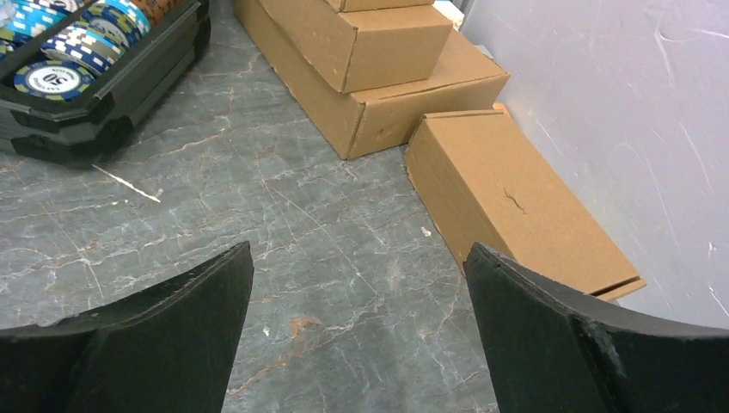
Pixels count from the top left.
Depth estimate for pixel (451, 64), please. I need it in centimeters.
34.8 centimeters

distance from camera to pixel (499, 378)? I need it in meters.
0.114 meters

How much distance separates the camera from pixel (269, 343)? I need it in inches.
8.7 inches

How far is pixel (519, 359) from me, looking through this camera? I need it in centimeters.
9.9 centimeters

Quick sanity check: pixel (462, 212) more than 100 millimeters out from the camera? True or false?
true

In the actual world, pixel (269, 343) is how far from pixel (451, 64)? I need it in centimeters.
28.6 centimeters

